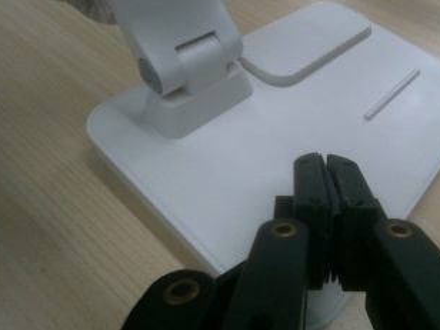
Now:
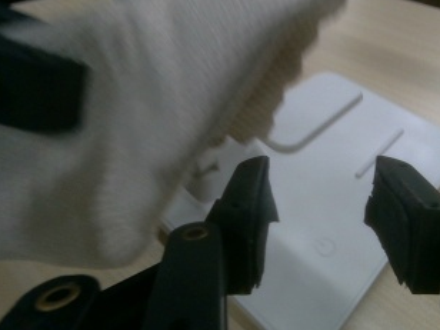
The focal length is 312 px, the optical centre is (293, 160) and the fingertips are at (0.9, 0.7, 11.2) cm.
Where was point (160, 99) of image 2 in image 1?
out of view
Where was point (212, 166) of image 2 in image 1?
[178, 89]
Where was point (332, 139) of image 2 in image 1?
[335, 74]
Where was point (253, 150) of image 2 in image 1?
[237, 78]
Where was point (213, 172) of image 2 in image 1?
[181, 96]
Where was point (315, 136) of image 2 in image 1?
[314, 69]
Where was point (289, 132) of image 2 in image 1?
[283, 62]
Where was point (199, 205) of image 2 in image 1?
[166, 141]
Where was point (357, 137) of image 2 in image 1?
[366, 75]
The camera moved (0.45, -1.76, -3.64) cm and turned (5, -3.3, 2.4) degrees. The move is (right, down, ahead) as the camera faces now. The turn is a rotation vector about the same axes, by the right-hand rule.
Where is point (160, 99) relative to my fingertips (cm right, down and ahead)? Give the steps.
In image 1: out of view, so can't triangulate
Depth ~ 9.2 cm
Right of the camera = (x - centre x) * depth / focal length = (160 - 293) * 9.2 / 312 = -3.9 cm
Down from the camera = (y - centre y) * depth / focal length = (99 - 160) * 9.2 / 312 = -1.8 cm
From the fingertips = (right, down, depth) - fingertips = (-3.9, -1.8, 9.2) - (0.9, 0.7, 11.2) = (-4.8, -2.5, -2.0) cm
Would closing now pinch that exact spot? no
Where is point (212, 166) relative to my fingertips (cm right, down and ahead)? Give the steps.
In image 1: (178, 89)
Lens distortion: small
Without the rotation = (178, 89) rotated by (-5, 3.3, -2.4) degrees = (197, 123)
Parallax in y = 123 - 166 = -43 px
Pixels from centre = 123 - 160 = -37 px
Depth = (focal length * move down - pixels from centre * move ahead) / parallax = (312 * (-1.76) - (-37) * (-3.64)) / (-43) = (-549.12 - 134.68) / (-43) = -683.8 / (-43) = 15.9 cm
Right of the camera = (x - centre x) * depth / focal length = (212 - 293) * 15.9 / 312 = -4.1 cm
Down from the camera = (y - centre y) * depth / focal length = (166 - 160) * 15.9 / 312 = 0.3 cm
From the fingertips = (right, down, depth) - fingertips = (-4.1, 0.3, 15.9) - (0.9, 0.7, 11.2) = (-5.0, -0.4, 4.7) cm
Would closing now pinch that exact spot? no
